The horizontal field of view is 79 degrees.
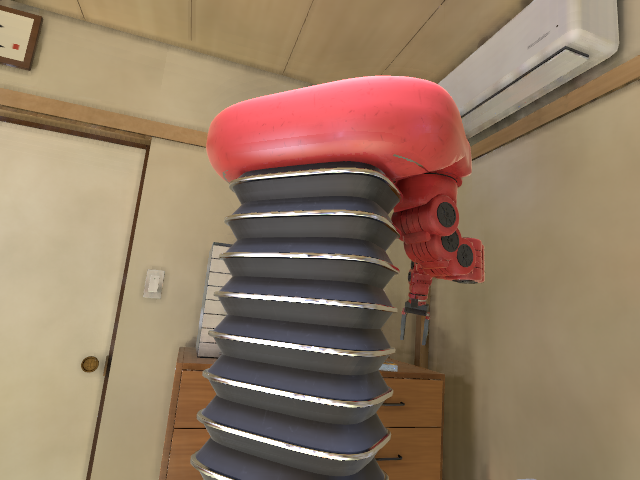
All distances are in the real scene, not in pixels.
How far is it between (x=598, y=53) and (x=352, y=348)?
1.299 meters

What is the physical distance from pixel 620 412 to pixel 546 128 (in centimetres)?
98.5

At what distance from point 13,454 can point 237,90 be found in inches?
70.13

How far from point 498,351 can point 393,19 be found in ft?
4.565

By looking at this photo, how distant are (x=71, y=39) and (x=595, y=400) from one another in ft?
7.884

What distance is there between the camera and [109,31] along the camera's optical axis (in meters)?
1.741

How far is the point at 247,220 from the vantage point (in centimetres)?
71.0

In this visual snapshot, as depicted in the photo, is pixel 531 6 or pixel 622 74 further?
pixel 531 6

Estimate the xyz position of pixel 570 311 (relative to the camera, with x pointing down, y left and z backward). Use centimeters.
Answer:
(23.5, -82.4, -126.8)

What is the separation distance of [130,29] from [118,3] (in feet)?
0.505

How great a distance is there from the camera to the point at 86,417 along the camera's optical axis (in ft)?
5.119

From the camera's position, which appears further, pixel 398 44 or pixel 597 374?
pixel 398 44

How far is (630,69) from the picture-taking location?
1180mm

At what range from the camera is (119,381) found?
1554 mm

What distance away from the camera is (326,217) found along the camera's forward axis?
2.090 feet

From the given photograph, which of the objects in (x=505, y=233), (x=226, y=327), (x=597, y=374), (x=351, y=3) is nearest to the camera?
(x=226, y=327)

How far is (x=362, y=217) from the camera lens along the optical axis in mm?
624

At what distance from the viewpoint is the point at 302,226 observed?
2.170 feet

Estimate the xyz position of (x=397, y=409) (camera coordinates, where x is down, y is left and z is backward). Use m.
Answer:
(0.620, -0.284, -1.410)

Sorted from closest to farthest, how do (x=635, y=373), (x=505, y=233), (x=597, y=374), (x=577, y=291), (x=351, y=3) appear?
(x=635, y=373)
(x=597, y=374)
(x=577, y=291)
(x=351, y=3)
(x=505, y=233)

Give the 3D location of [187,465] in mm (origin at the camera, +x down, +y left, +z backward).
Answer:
(683, 401, -1167)

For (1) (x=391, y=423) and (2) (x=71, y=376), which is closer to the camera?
(1) (x=391, y=423)

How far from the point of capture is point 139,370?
5.193 ft
